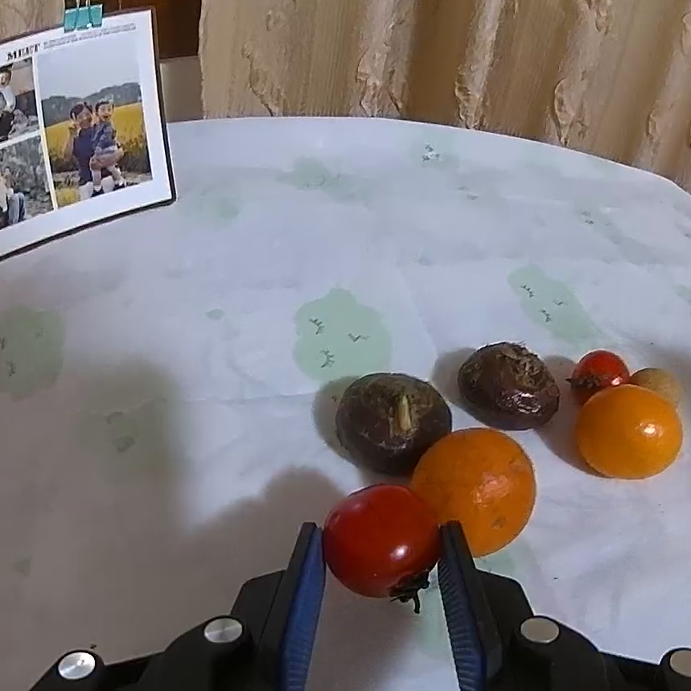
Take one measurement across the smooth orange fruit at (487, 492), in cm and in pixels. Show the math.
Physical size ≈ 3.6 cm
Edges: (436, 441), (523, 528)
Size in the image = sqrt((523 - 436)^2 + (528 - 441)^2) = 123 px
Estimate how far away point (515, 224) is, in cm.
31.8
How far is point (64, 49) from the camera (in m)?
0.19
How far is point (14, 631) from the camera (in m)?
0.11
